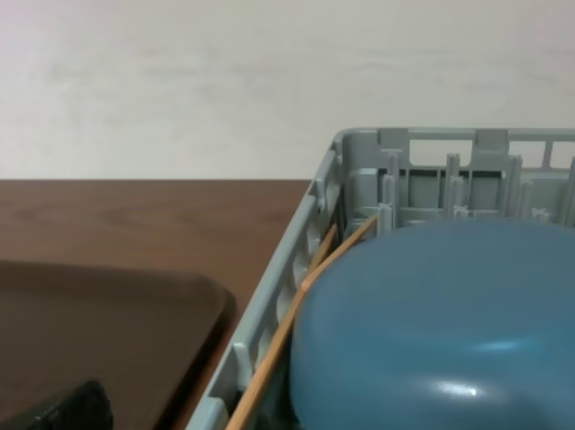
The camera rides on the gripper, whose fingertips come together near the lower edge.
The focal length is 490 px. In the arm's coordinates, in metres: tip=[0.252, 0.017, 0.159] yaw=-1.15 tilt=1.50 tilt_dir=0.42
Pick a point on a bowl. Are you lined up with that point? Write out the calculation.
Bowl: at (493, 354)
Going straight down, the gripper lands: below the picture
Error right in the picture ≈ 0.057 m
Error up in the picture ≈ 0.078 m
Picture right, in the arm's axes = (cos(yaw), sin(yaw)) = (cos(-1.15), sin(-1.15)) = (0.408, -0.913)
Picture up, in the arm's axes = (-sin(yaw), cos(yaw)) = (0.913, 0.408)
Move = error right * picture right + error up * picture up = 0.057 * (0.408, -0.913) + 0.078 * (0.913, 0.408) = (0.094, -0.020) m
Goal = tip + move = (0.252, 0.017) + (0.094, -0.020) = (0.346, -0.003) m
Length of the move = sqrt(0.094^2 + (-0.020)^2) = 0.096 m
Lined up (within 0.02 m)? 0.096 >= 0.02, so no
